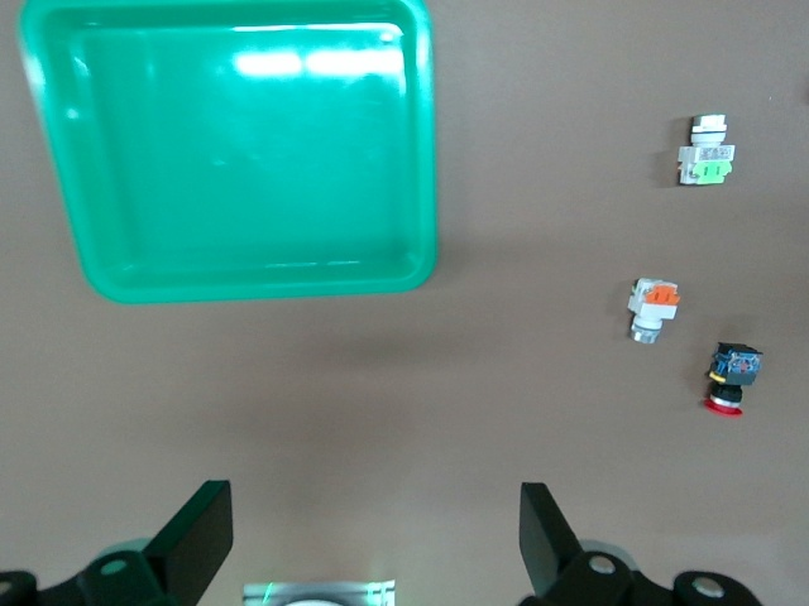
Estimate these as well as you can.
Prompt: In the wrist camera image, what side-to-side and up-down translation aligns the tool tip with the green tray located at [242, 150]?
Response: left 0.145m / up 0.183m

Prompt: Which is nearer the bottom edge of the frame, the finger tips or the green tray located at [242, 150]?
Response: the finger tips

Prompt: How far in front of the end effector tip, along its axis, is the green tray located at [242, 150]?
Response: 0.306m

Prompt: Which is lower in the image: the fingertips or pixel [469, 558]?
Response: pixel [469, 558]

